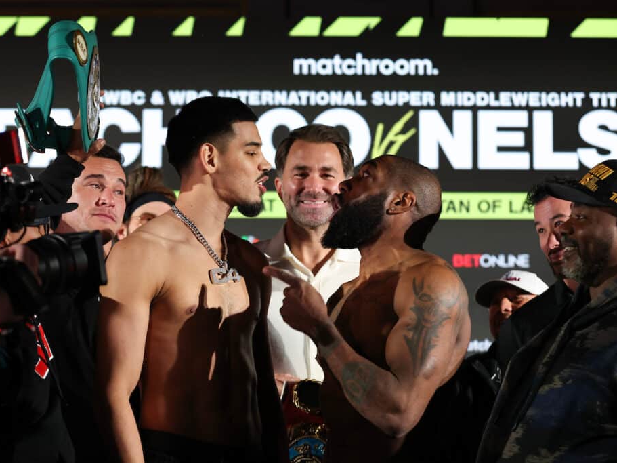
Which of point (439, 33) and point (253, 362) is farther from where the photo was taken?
point (439, 33)

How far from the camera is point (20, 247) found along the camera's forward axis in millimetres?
1562

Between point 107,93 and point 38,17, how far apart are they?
0.55 metres

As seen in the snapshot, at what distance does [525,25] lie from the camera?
462cm

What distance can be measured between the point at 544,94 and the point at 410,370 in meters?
2.91

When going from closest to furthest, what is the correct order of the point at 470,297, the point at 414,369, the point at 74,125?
the point at 414,369
the point at 74,125
the point at 470,297

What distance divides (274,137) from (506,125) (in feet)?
4.06

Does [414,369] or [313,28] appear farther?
[313,28]

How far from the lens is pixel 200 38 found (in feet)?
15.1

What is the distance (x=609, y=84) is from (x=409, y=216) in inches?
104

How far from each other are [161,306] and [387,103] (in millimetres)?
2592

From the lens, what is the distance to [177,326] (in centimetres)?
229

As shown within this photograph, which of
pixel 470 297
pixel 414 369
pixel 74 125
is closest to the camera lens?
pixel 414 369

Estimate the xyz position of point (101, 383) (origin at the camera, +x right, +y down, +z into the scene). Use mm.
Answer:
(-530, 389, 2193)

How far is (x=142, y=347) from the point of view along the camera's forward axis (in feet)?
7.25

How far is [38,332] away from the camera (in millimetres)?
2229

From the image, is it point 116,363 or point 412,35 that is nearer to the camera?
point 116,363

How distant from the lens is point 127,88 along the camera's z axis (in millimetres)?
4566

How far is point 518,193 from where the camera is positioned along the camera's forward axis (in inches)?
179

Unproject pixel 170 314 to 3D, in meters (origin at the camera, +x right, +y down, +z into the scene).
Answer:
(-0.37, 0.22, 2.29)

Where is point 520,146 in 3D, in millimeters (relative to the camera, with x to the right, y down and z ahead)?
(1134, -456, 4583)

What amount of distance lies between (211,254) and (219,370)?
335 millimetres

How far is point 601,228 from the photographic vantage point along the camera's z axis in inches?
91.9
